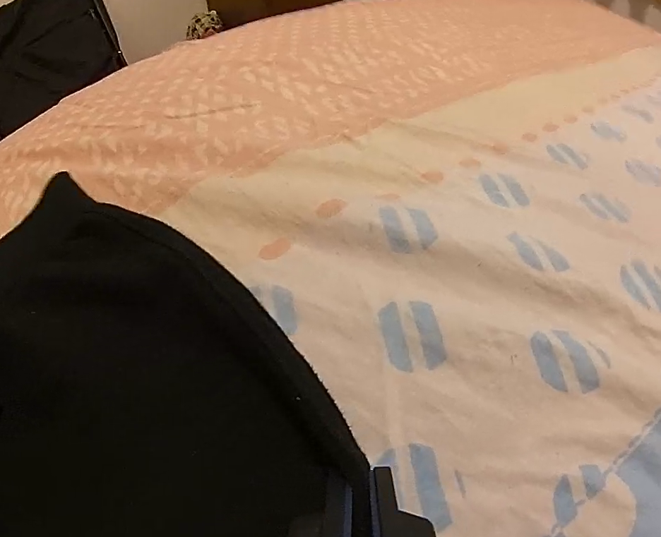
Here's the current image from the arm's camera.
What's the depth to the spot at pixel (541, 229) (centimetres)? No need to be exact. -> 20
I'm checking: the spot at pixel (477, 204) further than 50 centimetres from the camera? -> Nope.
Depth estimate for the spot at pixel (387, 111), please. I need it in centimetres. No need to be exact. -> 30
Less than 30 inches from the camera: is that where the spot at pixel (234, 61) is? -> Yep.
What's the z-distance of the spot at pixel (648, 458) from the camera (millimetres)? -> 115
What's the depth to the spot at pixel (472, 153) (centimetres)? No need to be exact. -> 25
